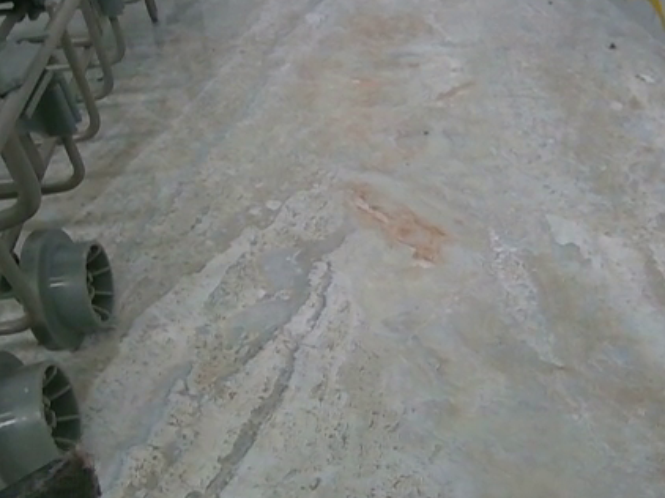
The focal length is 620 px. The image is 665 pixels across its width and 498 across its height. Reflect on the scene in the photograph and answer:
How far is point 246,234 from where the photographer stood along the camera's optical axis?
0.758 ft

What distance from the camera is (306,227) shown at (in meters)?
0.231

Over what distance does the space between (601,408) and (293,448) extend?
0.085 metres

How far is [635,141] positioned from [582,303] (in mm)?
110

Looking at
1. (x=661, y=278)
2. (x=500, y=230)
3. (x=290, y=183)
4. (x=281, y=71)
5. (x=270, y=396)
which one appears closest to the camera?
(x=270, y=396)

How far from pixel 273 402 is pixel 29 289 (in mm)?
73

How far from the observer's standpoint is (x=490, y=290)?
201 millimetres

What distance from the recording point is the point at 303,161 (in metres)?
0.265

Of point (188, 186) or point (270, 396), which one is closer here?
point (270, 396)

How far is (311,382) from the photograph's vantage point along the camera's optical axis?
0.179 meters

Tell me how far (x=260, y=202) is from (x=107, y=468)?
0.380ft

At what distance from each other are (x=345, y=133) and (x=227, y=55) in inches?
4.27

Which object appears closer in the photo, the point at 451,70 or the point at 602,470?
the point at 602,470

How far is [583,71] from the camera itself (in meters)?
0.316

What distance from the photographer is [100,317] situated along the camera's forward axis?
0.190 m

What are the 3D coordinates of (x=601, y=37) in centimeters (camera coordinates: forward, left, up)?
(34.9, -15.6, 12.3)

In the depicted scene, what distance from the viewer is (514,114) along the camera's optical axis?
286 millimetres

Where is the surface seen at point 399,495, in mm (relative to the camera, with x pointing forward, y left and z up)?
(151, -17, -61)

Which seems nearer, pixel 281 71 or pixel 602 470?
pixel 602 470

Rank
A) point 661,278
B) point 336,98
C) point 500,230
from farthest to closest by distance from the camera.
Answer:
point 336,98 > point 500,230 > point 661,278

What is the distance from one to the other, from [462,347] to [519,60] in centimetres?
20.5

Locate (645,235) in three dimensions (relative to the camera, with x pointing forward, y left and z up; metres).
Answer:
(0.218, -0.114, 0.005)

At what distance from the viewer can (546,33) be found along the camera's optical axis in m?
0.354
